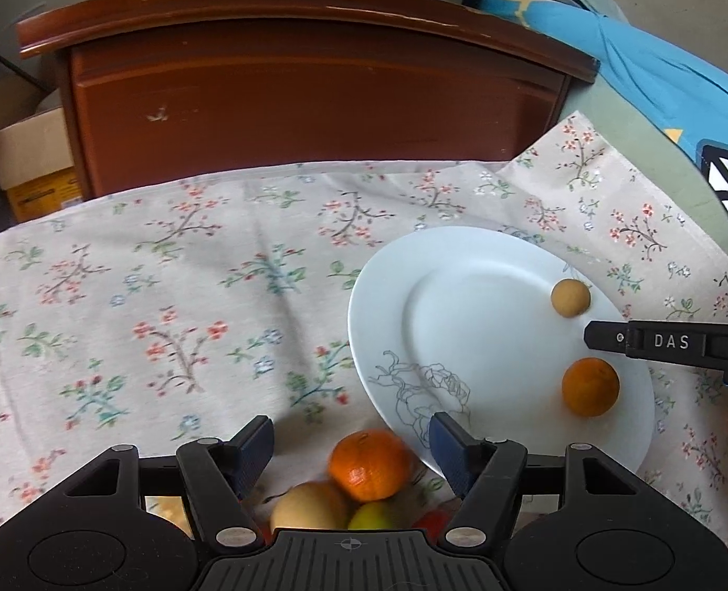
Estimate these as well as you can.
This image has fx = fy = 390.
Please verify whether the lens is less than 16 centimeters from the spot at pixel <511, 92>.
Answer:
no
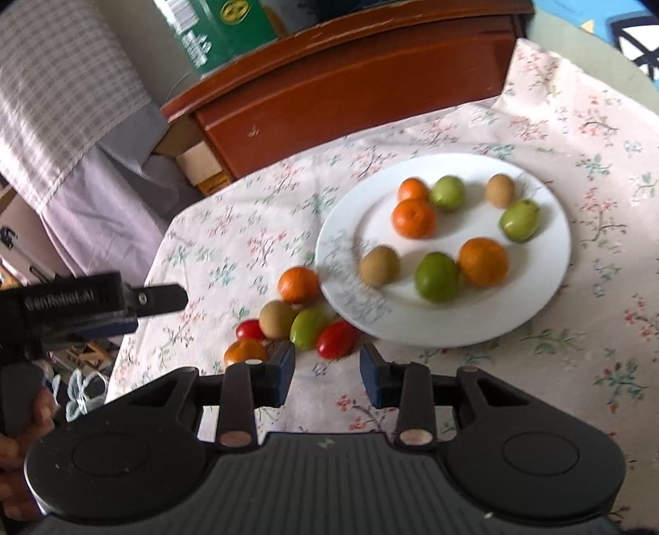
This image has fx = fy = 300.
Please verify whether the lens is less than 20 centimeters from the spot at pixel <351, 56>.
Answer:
no
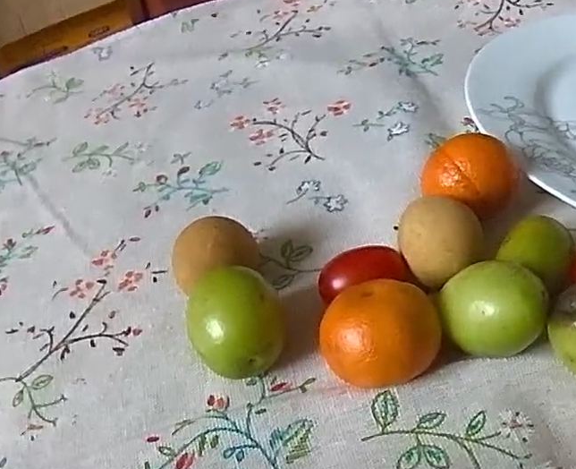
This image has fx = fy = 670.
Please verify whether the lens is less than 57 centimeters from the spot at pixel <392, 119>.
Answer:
yes
